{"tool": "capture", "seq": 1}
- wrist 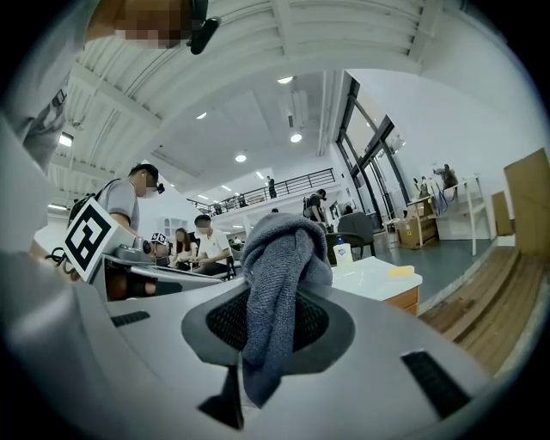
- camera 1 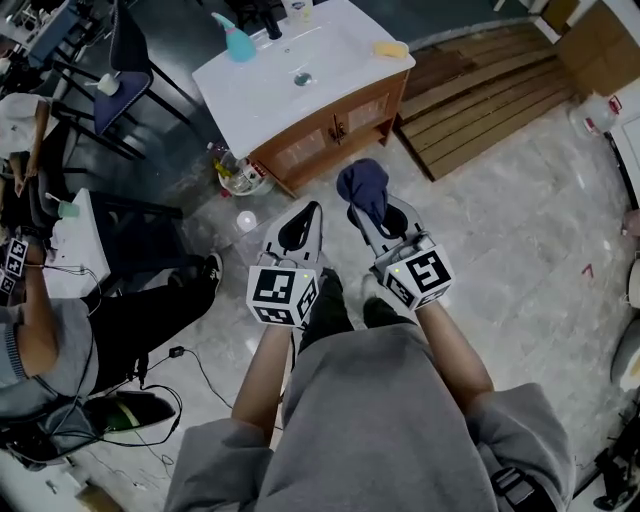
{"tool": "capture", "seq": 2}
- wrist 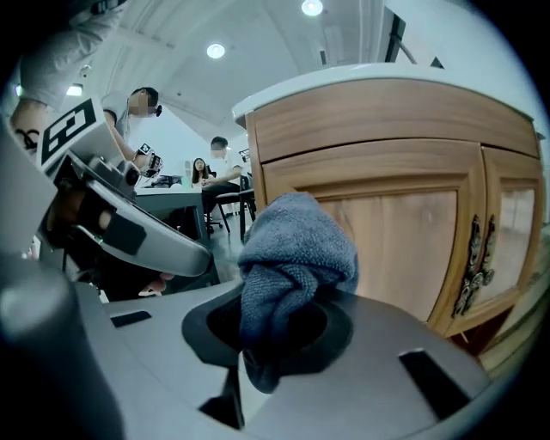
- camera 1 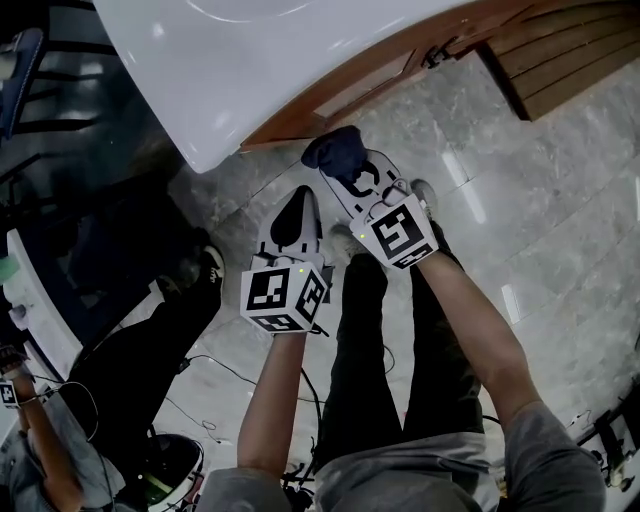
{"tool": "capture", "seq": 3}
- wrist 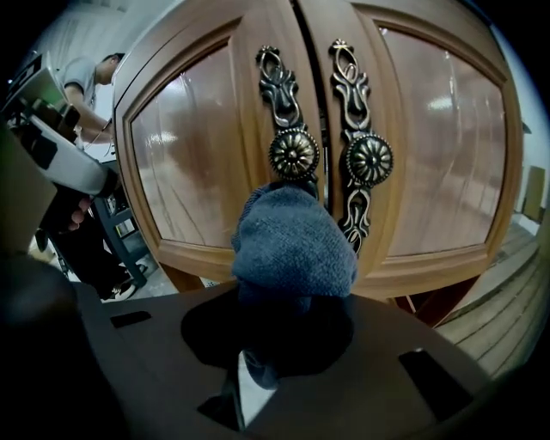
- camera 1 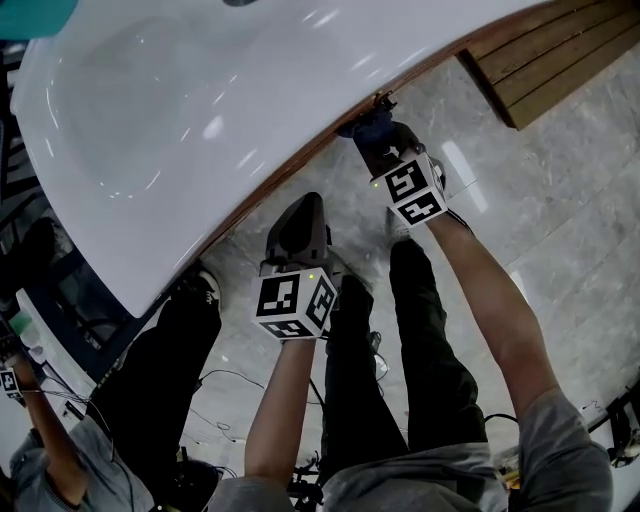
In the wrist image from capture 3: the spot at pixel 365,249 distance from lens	0.08 m.
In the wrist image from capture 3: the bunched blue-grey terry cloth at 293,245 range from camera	0.06 m.
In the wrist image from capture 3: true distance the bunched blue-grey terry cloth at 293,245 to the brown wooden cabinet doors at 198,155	0.10 m.
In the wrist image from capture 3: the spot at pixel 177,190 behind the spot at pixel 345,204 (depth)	0.04 m.
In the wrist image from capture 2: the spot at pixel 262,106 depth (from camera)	0.13 m.
